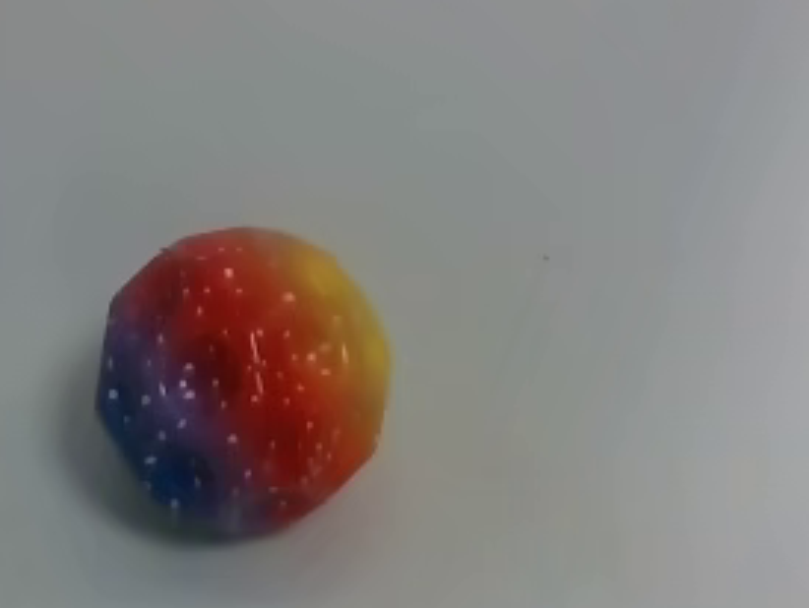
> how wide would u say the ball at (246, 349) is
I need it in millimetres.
64 millimeters
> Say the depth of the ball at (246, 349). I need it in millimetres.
381 millimeters
